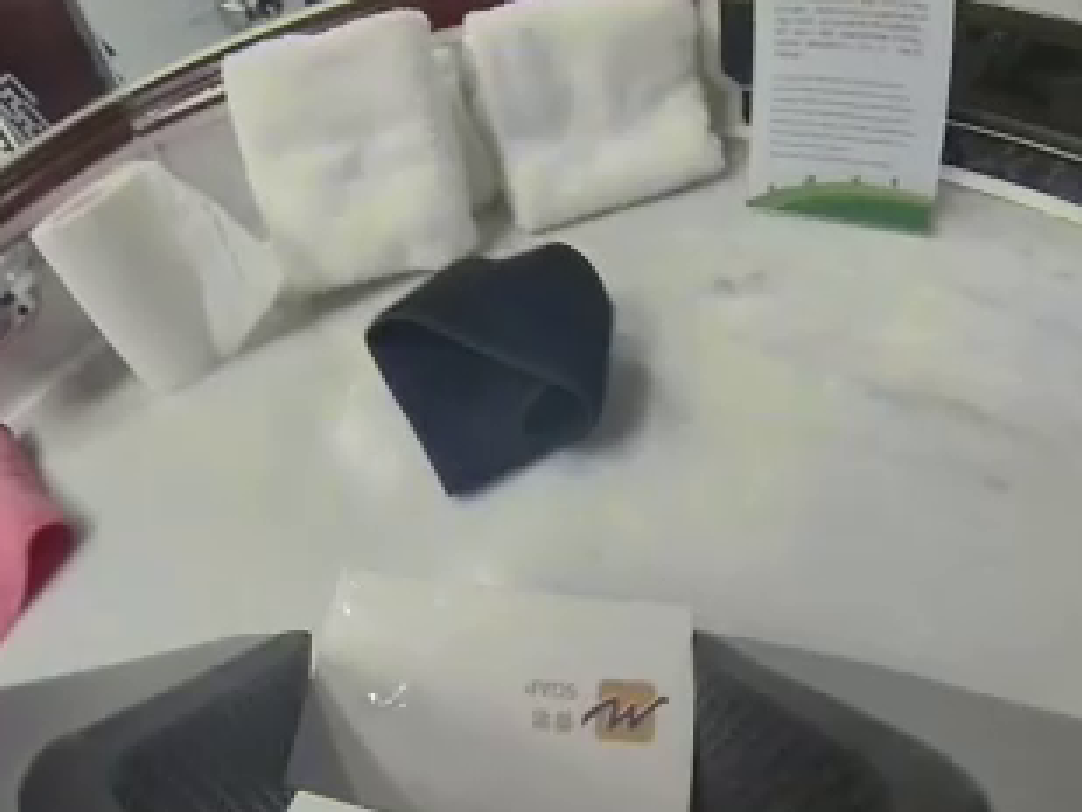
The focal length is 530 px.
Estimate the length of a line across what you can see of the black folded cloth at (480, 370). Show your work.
Physical span ≈ 8.3 cm
Edges: (403, 411), (611, 303)
Span in pixels = √((611 − 403)² + (411 − 303)²) = 234 px
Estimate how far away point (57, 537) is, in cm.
19.7
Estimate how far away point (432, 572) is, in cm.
15.2
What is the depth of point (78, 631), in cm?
15.8
